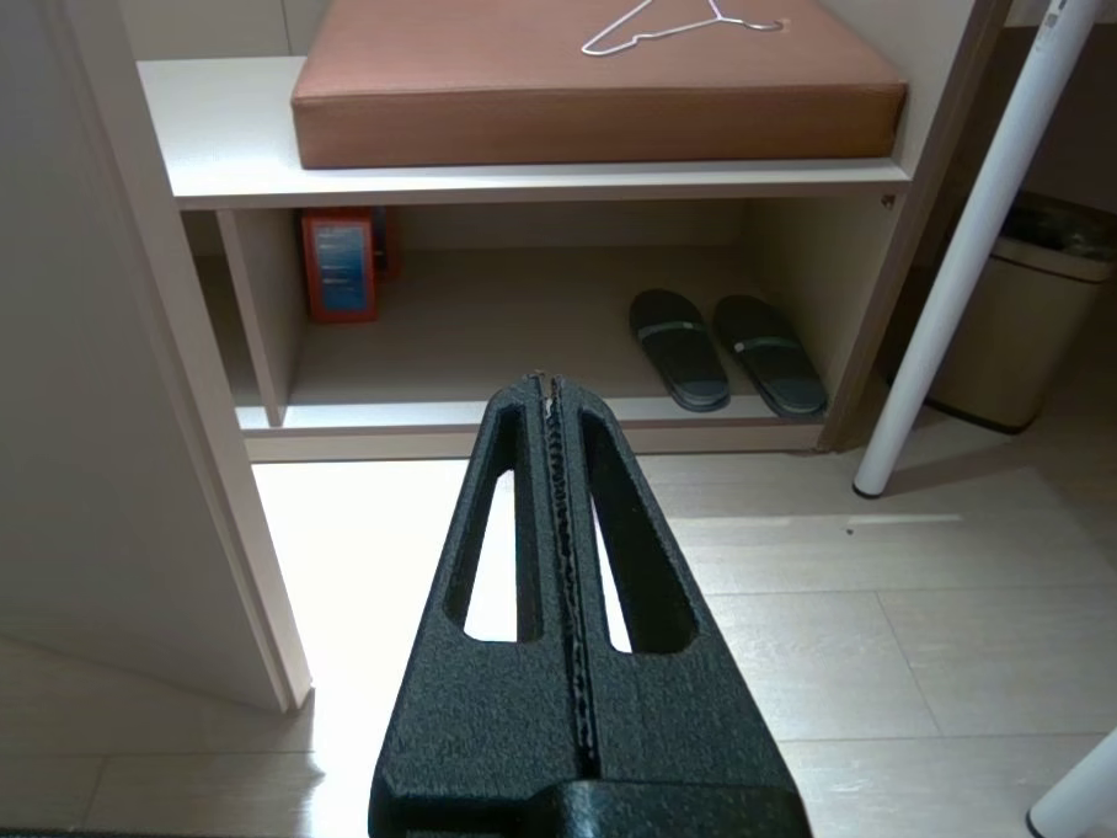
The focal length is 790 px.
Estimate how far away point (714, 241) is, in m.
1.416
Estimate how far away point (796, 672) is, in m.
0.873
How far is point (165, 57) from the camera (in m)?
1.232
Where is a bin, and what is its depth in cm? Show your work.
Location: (1063, 247)
Edges: (983, 425), (1081, 207)
Span in the image = √((1081 - 983)² + (425 - 207)²) = 239 px
True span ≈ 31.3 cm
Depth = focal length · true span / span in the image = 790 · 31.3 / 239 = 103.5 cm
